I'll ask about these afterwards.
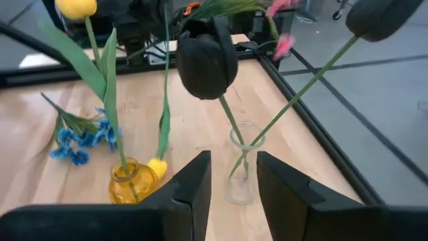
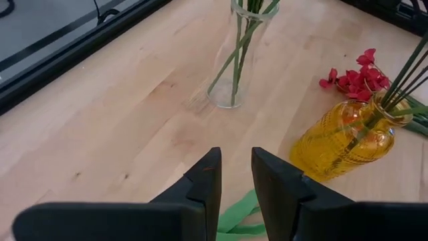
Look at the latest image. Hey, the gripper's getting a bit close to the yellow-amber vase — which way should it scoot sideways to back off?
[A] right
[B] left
B
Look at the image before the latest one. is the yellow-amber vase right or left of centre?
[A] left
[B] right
A
